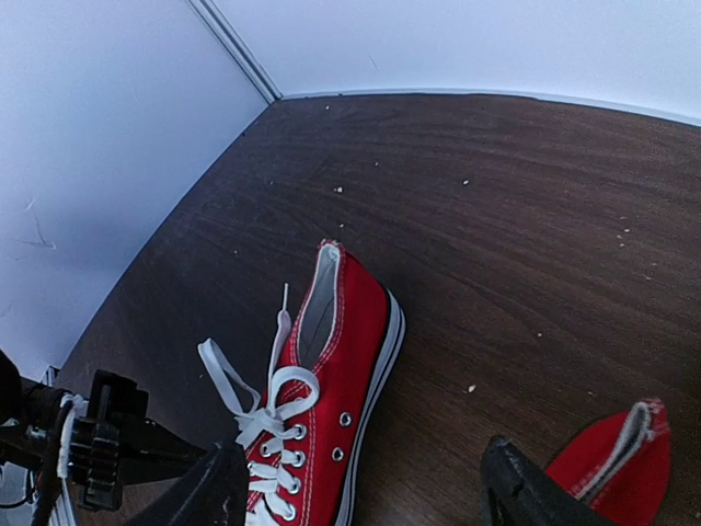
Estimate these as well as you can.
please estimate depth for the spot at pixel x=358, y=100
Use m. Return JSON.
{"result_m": 0.503}
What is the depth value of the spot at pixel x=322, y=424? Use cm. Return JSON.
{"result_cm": 18.8}
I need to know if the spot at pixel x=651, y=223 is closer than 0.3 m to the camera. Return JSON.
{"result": true}
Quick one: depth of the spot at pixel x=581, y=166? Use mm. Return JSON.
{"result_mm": 261}
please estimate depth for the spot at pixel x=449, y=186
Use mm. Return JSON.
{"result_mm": 318}
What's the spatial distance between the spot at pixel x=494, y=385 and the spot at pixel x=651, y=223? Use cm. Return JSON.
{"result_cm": 16.1}
